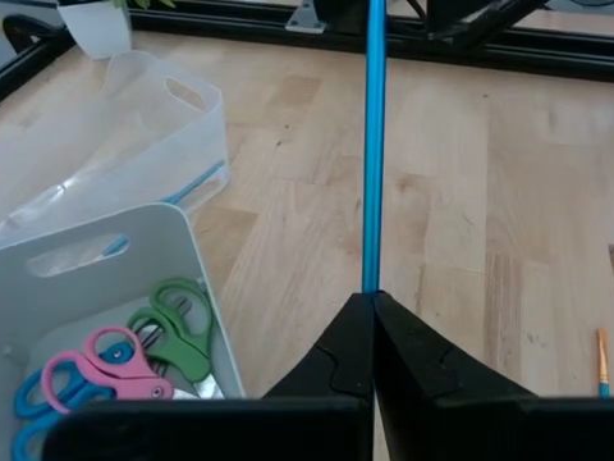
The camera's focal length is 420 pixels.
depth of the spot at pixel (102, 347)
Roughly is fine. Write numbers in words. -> two hundred seventy-four millimetres
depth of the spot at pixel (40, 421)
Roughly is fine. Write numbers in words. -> two hundred forty-one millimetres
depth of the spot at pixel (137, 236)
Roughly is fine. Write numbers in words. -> two hundred sixty-five millimetres
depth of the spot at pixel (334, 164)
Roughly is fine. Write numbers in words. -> three hundred ninety millimetres
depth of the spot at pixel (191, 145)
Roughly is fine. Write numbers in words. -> three hundred twenty-five millimetres
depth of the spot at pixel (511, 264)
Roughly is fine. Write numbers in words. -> three hundred eight millimetres
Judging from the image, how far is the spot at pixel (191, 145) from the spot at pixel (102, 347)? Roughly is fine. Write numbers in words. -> one hundred fifty-seven millimetres
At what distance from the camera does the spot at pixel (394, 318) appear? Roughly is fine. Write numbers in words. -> eighty-eight millimetres
